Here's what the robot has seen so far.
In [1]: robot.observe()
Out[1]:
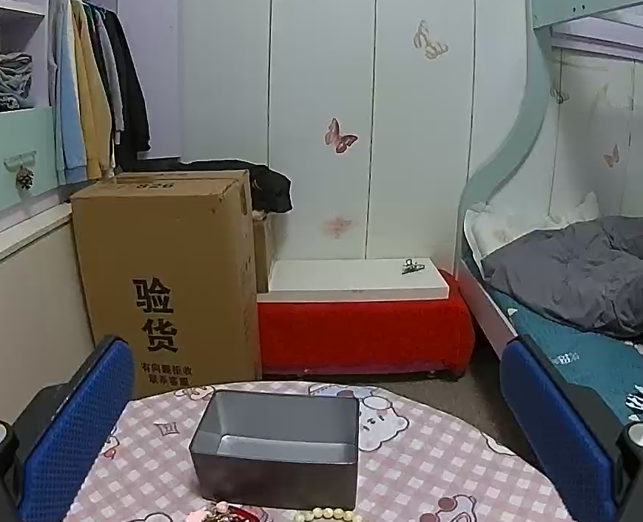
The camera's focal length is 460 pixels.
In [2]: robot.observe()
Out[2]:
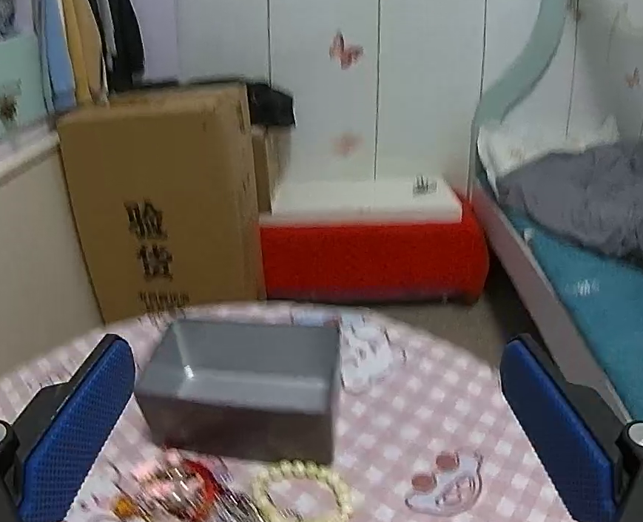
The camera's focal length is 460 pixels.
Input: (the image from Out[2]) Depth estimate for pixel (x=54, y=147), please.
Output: The camera is separated from pixel (x=54, y=147) by 983 mm.
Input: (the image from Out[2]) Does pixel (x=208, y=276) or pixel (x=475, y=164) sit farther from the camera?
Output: Of pixel (x=208, y=276) and pixel (x=475, y=164), the one farther from the camera is pixel (x=475, y=164).
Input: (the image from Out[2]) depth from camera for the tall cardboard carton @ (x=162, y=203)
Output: The depth of the tall cardboard carton @ (x=162, y=203) is 1044 mm.
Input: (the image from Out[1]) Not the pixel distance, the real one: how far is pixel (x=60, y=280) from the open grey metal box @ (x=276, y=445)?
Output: A straight line from pixel (x=60, y=280) to the open grey metal box @ (x=276, y=445) would be 870 mm long.
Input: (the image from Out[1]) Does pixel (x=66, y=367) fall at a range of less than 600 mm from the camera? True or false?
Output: False.
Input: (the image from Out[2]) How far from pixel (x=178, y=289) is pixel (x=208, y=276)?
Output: The distance separating pixel (x=208, y=276) and pixel (x=178, y=289) is roughly 97 mm.
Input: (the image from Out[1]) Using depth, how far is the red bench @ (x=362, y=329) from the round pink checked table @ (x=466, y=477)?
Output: The distance separating the red bench @ (x=362, y=329) and the round pink checked table @ (x=466, y=477) is roughly 1165 mm.
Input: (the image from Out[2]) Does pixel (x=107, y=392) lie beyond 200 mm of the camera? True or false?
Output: False.
